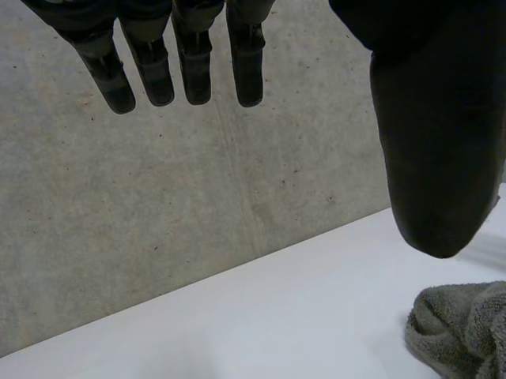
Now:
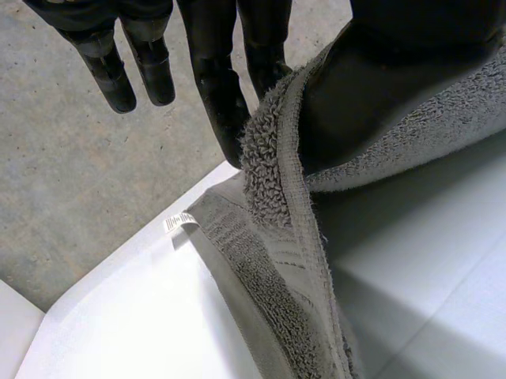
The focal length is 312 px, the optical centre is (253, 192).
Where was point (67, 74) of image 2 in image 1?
[102, 163]
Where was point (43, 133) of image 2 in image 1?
[57, 204]
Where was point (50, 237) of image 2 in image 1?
[16, 298]
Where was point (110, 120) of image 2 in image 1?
[121, 211]
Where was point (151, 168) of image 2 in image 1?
[138, 264]
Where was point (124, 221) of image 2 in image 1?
[92, 304]
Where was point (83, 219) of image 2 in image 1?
[55, 291]
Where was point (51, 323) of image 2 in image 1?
out of view
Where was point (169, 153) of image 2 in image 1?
[161, 256]
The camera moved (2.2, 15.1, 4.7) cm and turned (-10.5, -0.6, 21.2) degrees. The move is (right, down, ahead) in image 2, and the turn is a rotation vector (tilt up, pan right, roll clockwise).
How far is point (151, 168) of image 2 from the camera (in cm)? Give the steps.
In image 1: (138, 264)
Lens distortion: small
With the camera's turn undone = (138, 264) rotated by (10.5, 0.6, -21.2) degrees = (168, 241)
Shift in y = 241 - 168 = 73 px
Pixels from centre = 241 - 192 = 49 px
Depth = (focal length × move down - pixels from centre × move ahead) / shift = (312 × 15.1 - 49 × 4.7) / 73 = (4711.2 - 230.3) / 73 = 4480.9 / 73 = 61.4 cm
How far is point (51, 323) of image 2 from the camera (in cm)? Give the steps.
In image 1: out of view, so can't triangulate
Depth by eye ≈ 48.1 cm
